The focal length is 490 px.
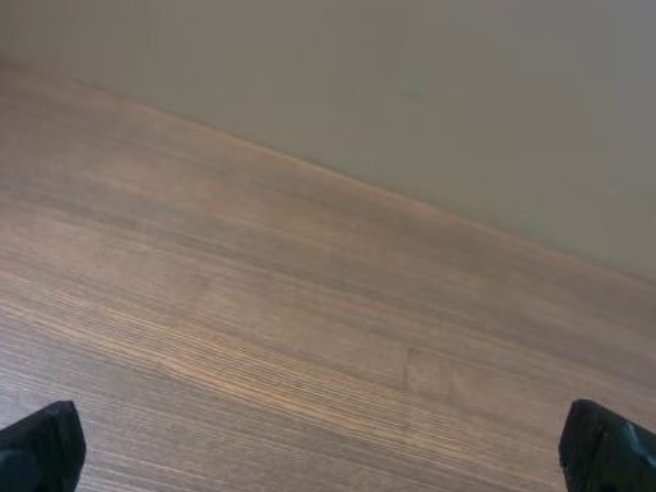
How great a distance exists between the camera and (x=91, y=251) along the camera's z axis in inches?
14.54

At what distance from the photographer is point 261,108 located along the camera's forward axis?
1.982 feet

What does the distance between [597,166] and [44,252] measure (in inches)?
23.28

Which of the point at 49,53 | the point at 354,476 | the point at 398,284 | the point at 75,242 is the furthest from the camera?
the point at 49,53

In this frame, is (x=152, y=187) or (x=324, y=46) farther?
(x=324, y=46)

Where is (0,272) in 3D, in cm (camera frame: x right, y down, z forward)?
(-21.8, 1.8, 32.4)

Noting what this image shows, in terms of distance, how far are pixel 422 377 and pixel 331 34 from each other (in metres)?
0.388

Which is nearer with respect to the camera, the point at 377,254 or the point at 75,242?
the point at 75,242

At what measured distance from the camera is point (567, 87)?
553 mm

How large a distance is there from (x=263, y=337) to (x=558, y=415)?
0.780 feet

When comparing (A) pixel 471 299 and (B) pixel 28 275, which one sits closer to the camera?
(B) pixel 28 275

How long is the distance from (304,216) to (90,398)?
29.1cm

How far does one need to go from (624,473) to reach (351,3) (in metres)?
0.547

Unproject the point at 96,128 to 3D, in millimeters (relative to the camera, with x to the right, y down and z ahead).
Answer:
(-249, -126, 527)

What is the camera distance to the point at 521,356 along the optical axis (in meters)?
0.431

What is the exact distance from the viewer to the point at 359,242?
505 millimetres

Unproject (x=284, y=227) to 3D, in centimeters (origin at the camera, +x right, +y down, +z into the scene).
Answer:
(-4.3, -1.8, 48.5)

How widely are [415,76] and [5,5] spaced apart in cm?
48.6

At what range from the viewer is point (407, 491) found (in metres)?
0.286

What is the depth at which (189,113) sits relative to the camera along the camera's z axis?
0.617 m

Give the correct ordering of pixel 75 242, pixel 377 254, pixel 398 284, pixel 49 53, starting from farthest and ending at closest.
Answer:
pixel 49 53 → pixel 377 254 → pixel 398 284 → pixel 75 242

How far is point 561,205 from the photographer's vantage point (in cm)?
62.4

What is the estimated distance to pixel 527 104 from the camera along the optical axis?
56.7cm
